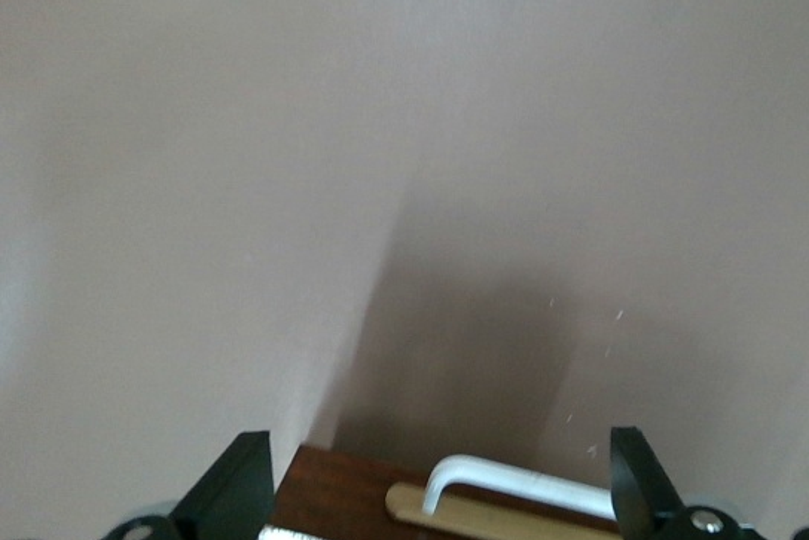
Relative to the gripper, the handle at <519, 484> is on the right.
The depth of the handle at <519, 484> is 313 millimetres.
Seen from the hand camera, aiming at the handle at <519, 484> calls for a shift down.
